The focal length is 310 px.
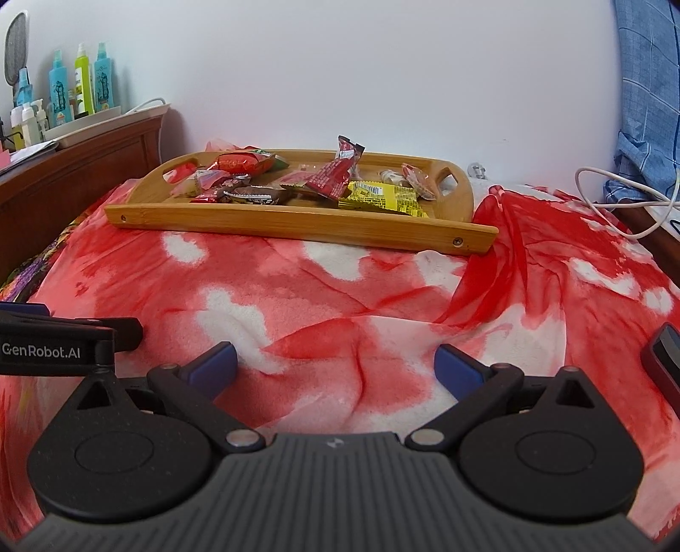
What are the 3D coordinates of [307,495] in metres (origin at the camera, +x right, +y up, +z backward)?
(-0.005, -0.036, -0.042)

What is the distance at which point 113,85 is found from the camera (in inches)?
22.29

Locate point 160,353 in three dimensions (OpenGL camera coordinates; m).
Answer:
(-0.099, -0.047, -0.154)

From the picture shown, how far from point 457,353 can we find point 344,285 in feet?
0.346

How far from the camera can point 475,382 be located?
94 mm

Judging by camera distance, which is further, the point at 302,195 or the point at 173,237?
the point at 302,195

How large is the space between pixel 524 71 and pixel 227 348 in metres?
0.641

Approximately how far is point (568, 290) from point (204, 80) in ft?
2.347

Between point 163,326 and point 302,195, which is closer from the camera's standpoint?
point 163,326

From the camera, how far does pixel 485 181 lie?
50.9cm

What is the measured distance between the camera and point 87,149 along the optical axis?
1.213 feet

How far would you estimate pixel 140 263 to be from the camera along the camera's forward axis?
0.756ft

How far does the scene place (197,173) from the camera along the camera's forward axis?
316mm

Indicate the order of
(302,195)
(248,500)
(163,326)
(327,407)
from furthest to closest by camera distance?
(302,195), (163,326), (327,407), (248,500)

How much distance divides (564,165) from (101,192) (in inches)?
34.75

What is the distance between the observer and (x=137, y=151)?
19.79 inches

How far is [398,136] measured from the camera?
55.6 cm

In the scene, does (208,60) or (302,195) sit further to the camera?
(208,60)

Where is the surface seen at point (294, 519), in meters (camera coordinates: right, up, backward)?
(-0.006, -0.038, -0.037)

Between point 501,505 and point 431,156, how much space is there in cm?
60.6

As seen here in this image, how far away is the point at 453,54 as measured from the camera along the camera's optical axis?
0.448 meters

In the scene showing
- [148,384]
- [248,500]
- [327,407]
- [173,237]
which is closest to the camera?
[248,500]

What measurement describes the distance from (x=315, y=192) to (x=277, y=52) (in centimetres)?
41.5
